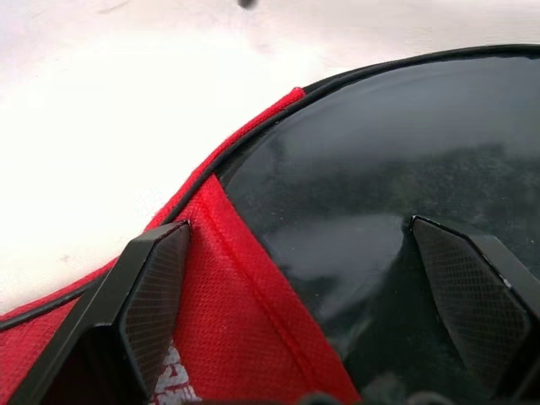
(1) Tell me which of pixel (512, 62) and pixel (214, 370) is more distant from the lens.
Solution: pixel (512, 62)
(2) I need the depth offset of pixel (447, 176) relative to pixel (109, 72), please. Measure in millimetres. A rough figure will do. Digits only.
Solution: -29
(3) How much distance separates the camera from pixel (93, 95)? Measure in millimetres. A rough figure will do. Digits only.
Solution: 134
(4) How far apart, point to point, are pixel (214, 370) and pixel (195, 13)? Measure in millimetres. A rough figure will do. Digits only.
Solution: 148
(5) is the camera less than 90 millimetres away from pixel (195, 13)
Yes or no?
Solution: no
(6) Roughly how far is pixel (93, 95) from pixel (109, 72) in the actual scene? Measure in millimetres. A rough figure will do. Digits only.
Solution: 13
